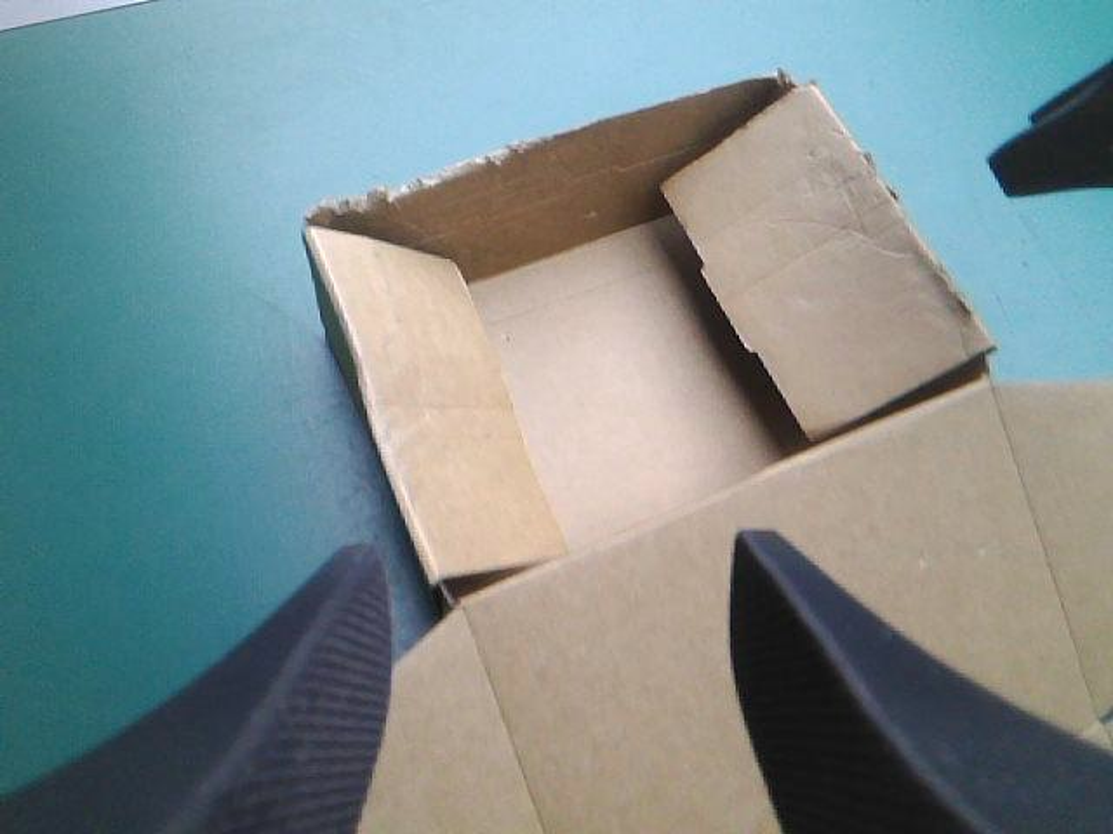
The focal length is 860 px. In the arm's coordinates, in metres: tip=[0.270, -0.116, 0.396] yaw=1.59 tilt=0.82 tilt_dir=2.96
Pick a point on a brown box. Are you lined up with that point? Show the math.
Brown box: pixel (609, 372)
Where the gripper would land if lowered straight down: (420, 730)
Gap right in the picture ≈ 0.099 m
Gap up in the picture ≈ 0.185 m
Picture right, in the arm's axes = (cos(yaw), sin(yaw)) = (cos(1.59), sin(1.59)) = (-0.019, 1.000)
Picture up, in the arm's axes = (-sin(yaw), cos(yaw)) = (-1.000, -0.019)
Move = gap right × picture right + gap up × picture up = 0.099 × (-0.019, 1.000) + 0.185 × (-1.000, -0.019) = (-0.187, 0.095) m
New position = tip + move = (0.270, -0.116) + (-0.187, 0.095) = (0.083, -0.021) m
Distance to move = √((-0.187)² + 0.095²) = 0.210 m
Lined up (within 0.02 m)? 0.210 ≥ 0.02, so no
